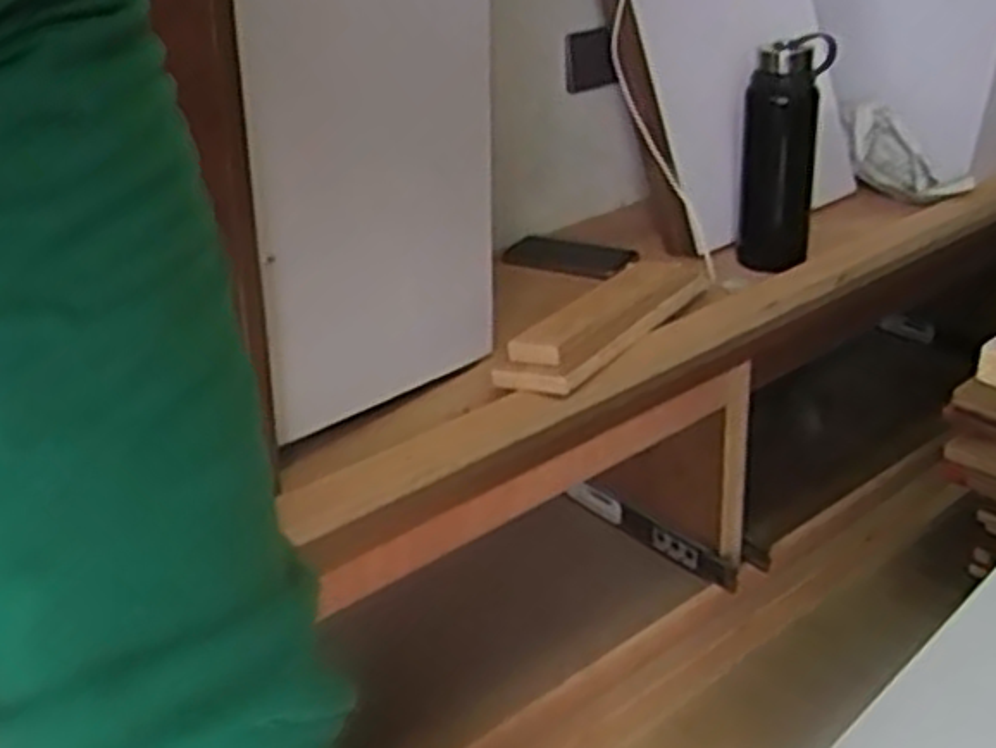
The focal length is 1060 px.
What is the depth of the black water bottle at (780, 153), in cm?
136.2
